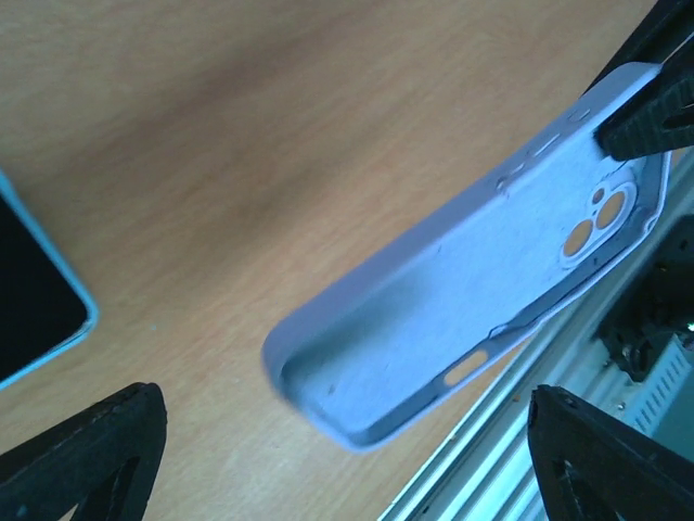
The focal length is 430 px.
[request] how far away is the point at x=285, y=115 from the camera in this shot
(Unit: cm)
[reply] I'd say 29.9 centimetres.
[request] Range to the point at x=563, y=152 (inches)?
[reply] It's about 4.6 inches away.
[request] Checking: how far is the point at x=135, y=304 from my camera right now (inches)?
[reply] The camera is 9.9 inches from the point at x=135, y=304.
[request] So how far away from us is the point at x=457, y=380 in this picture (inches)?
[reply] Roughly 6.4 inches.
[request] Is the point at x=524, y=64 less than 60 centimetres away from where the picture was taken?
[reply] yep
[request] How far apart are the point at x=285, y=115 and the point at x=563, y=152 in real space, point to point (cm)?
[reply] It comes to 22.1 centimetres.
